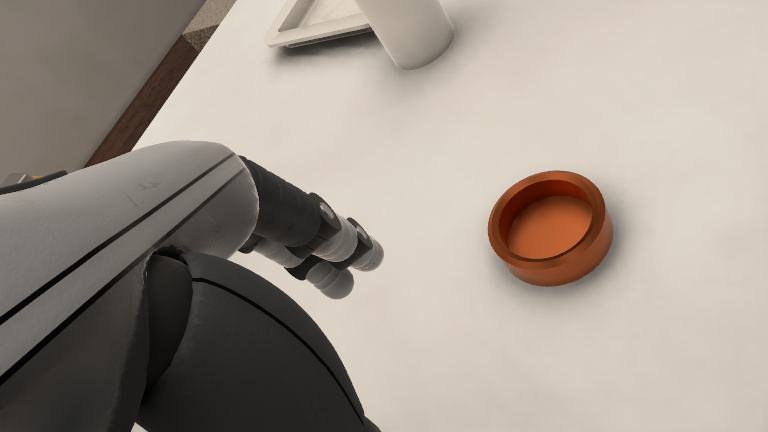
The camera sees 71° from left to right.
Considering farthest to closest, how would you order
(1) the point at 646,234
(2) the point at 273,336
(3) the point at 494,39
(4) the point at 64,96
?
(4) the point at 64,96
(3) the point at 494,39
(1) the point at 646,234
(2) the point at 273,336

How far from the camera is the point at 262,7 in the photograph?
688 millimetres

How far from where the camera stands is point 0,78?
2737 millimetres

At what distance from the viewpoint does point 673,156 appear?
28.0cm

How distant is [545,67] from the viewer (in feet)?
1.196

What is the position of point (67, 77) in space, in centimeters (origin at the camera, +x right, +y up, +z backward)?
(-173.5, 75.9, -298.1)

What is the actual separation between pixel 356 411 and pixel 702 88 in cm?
28.3

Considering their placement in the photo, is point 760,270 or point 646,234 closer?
point 760,270

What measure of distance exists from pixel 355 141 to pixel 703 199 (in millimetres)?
248

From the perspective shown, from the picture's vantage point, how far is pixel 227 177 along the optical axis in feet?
0.386

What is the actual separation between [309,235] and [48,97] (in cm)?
333.2

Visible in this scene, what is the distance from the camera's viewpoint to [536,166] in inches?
12.66

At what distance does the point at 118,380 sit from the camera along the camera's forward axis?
6.7 centimetres

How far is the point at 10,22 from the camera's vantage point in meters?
2.759

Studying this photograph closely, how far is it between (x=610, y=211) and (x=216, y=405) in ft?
0.811

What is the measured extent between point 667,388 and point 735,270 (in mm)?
60

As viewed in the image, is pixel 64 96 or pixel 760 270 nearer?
pixel 760 270

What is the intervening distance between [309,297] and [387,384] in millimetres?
91

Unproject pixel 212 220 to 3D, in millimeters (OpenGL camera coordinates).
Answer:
(-33, -1, -105)

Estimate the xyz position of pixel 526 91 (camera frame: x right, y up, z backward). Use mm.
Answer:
(95, 83, -361)

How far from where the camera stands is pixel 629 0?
359 millimetres

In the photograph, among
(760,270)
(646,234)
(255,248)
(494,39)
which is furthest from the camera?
(494,39)

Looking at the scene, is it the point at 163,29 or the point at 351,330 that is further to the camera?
the point at 163,29
